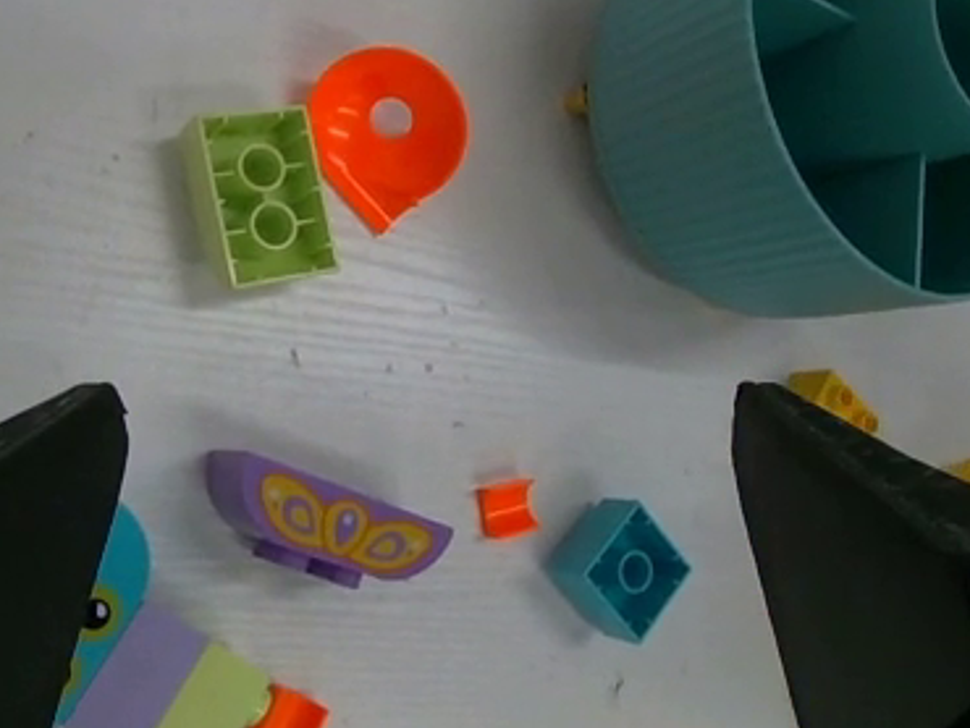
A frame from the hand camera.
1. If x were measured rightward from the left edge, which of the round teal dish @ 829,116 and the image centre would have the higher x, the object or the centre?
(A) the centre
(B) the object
B
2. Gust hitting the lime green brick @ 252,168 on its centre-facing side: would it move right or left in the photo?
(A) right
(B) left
B
